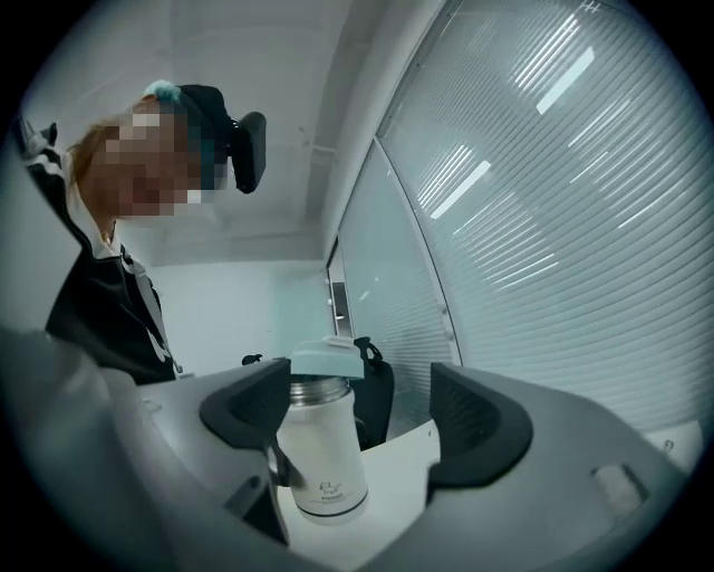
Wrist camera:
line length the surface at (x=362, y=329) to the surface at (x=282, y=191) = 2.44 m.
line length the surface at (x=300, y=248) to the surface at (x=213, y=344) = 1.93 m.
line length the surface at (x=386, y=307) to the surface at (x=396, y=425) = 0.75 m.
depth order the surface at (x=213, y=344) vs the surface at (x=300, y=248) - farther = The surface at (x=300, y=248).
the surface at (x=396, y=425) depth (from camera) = 0.85 m.
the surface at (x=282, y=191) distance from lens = 2.37 m.
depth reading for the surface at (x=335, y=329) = 2.37 m.
